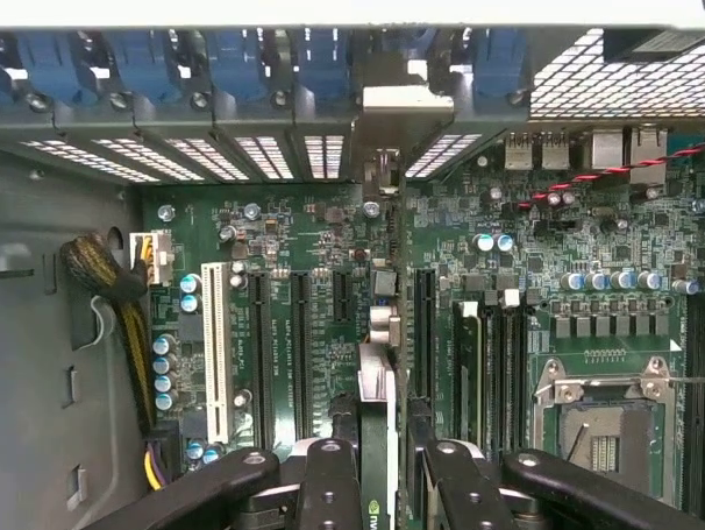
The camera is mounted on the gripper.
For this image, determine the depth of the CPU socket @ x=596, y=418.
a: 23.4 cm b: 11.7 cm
a
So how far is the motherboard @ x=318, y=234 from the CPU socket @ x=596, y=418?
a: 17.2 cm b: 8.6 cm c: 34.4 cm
a
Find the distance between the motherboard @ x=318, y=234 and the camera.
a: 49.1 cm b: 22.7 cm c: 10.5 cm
b
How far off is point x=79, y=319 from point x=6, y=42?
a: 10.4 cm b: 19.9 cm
a
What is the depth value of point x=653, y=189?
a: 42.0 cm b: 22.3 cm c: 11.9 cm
b
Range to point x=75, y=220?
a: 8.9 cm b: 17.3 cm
b
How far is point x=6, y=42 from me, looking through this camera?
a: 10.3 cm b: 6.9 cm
a
